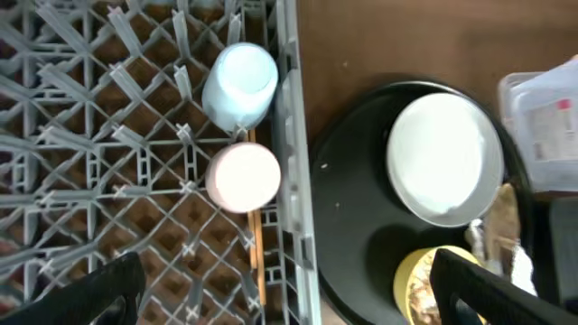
Would moving the gripper 0.3 metres in its pointing direction leave it still before the yellow bowl located at (411, 282)? (Y/N)
N
